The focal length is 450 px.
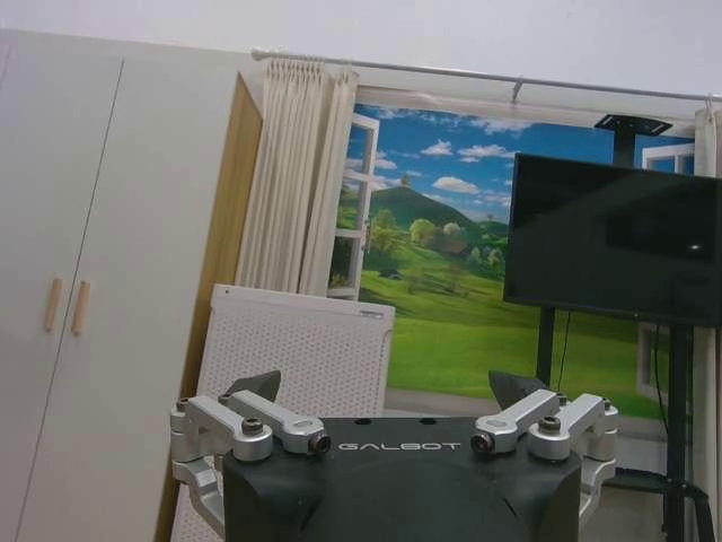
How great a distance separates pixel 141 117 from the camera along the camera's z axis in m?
1.457

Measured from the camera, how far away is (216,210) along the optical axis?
1.449 metres

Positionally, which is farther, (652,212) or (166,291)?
(652,212)

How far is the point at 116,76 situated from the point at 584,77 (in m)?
1.915

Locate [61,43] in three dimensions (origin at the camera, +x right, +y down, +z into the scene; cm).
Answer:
(-140.5, -108.1, 203.7)

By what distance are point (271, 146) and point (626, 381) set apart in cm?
173.6

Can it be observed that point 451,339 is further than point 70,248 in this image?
Yes

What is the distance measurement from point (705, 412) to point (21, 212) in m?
2.508

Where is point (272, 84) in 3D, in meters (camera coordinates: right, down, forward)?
(-0.385, -0.811, 1.862)

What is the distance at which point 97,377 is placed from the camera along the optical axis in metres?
1.339

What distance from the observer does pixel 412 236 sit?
1.893 metres

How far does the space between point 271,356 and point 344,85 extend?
1.206 metres

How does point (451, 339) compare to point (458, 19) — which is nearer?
point (451, 339)

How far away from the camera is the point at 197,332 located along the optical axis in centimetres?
138.6

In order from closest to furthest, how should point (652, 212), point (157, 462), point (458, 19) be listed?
point (157, 462) → point (652, 212) → point (458, 19)

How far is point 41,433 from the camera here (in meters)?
1.319

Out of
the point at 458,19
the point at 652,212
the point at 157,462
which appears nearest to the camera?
the point at 157,462

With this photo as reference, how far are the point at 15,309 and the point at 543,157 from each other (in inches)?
73.31

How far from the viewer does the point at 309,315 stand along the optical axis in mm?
1327

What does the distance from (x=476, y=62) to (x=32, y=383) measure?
211.9 centimetres

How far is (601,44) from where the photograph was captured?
2002mm

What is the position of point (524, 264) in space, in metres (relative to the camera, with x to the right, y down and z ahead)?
(0.580, -0.040, 1.594)

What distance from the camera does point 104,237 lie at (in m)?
1.400
